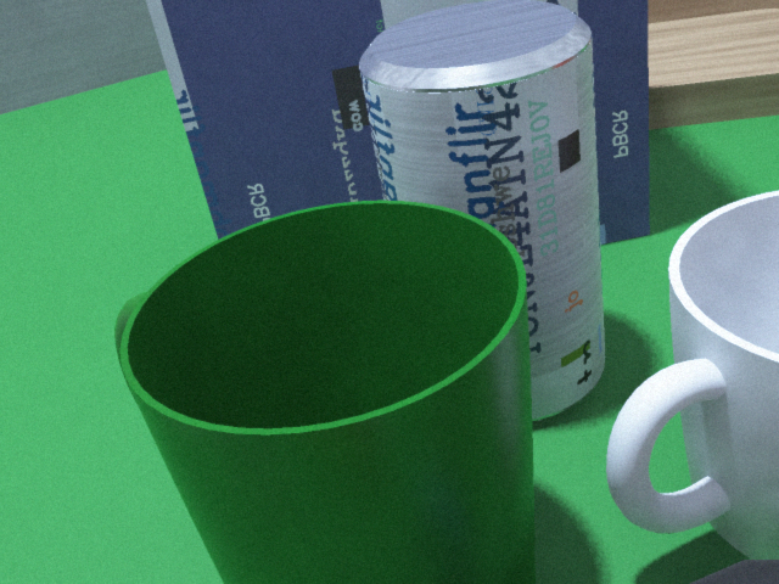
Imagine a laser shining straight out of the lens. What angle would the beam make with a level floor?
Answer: About 32 deg.
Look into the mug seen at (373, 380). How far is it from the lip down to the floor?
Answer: About 0.089 m.
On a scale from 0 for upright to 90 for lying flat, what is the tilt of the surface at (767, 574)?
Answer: About 67 deg.
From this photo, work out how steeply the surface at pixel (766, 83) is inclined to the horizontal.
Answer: About 90 deg.
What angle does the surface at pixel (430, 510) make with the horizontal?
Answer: About 87 deg.
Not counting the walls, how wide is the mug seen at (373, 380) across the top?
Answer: About 0.087 m.
